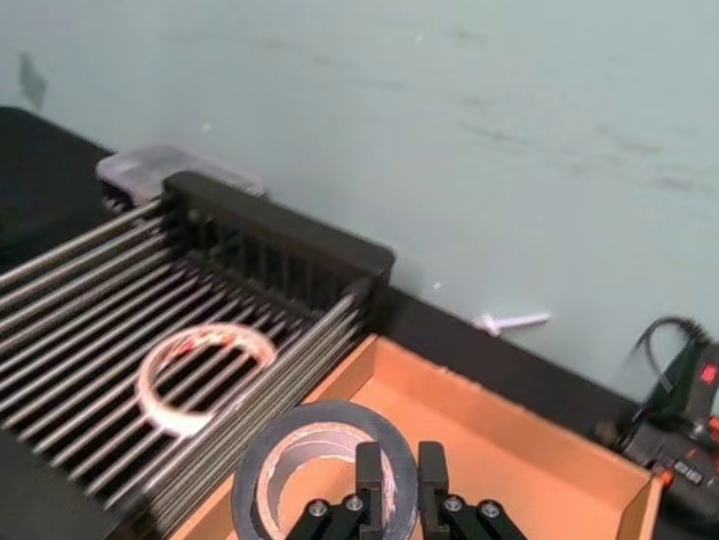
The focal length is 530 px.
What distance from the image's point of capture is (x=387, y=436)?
0.596 ft

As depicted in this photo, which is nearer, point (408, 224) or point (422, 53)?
point (422, 53)

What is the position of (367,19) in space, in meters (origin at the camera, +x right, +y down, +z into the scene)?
(0.006, -0.185, 0.402)

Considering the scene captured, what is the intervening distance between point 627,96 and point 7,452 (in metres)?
0.376

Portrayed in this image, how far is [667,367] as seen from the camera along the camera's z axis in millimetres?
378

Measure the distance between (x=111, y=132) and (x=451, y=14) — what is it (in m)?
0.499

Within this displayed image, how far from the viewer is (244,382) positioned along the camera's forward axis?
368 millimetres

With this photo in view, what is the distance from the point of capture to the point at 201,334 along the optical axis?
393 mm

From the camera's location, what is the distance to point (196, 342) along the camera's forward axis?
15.43 inches

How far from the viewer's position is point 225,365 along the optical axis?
15.34 inches

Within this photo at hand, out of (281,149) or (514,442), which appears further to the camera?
(281,149)

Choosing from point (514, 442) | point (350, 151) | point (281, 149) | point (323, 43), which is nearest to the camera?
point (514, 442)

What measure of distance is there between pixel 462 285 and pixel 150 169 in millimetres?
332

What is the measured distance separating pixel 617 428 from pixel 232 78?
0.449 m

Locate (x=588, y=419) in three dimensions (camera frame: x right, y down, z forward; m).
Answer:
(0.167, 0.109, 0.375)

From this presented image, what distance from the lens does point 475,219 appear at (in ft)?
1.381

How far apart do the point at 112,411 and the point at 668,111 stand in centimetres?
39.5

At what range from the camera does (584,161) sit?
0.349 metres

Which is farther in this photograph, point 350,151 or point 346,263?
point 350,151

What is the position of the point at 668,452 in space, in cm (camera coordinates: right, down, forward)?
(18.7, 11.1, 30.6)

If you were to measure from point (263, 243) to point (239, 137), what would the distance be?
18.2 cm

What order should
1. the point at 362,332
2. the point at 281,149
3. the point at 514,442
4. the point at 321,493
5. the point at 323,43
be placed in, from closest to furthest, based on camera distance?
the point at 321,493 → the point at 514,442 → the point at 362,332 → the point at 323,43 → the point at 281,149

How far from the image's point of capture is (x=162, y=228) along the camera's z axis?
0.455m
